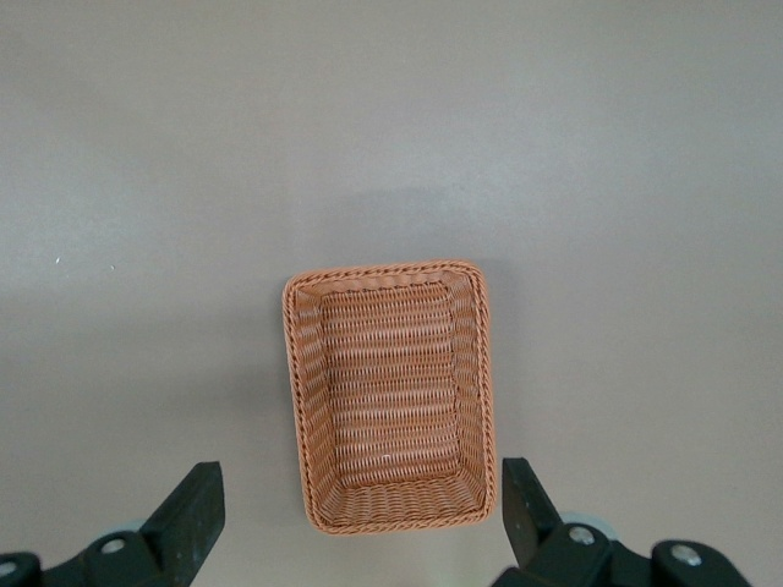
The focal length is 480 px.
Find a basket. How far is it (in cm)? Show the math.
Pixel: (387, 341)
Edge pixels: (382, 266), (403, 528)
Apparent size = √((403 − 382)² + (528 − 266)²) = 263 px
True size ≈ 33.3 cm
Depth = focal length × true size ÷ apparent size = 480 × 33.3 ÷ 263 = 60.8 cm
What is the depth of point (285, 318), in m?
0.57
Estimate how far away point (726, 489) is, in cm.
65.7
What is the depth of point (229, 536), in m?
0.66
